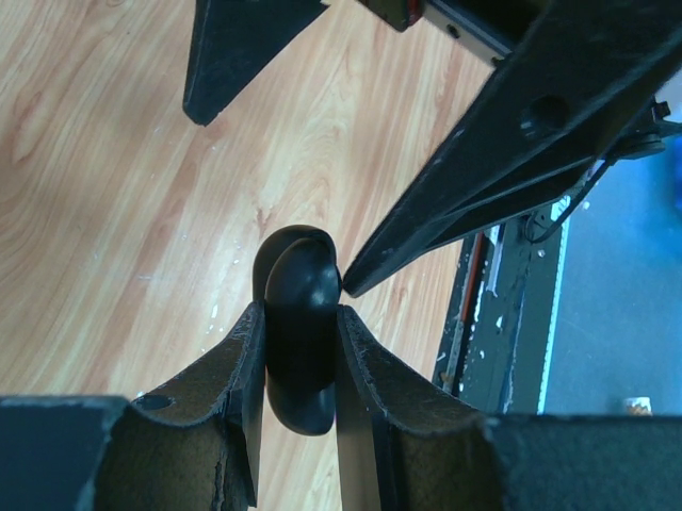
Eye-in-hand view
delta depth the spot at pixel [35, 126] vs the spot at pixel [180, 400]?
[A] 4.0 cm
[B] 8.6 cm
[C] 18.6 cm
[C] 18.6 cm
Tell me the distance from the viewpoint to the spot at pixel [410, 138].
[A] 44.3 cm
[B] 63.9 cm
[A] 44.3 cm
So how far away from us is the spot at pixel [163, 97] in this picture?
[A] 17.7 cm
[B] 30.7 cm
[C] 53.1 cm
[B] 30.7 cm
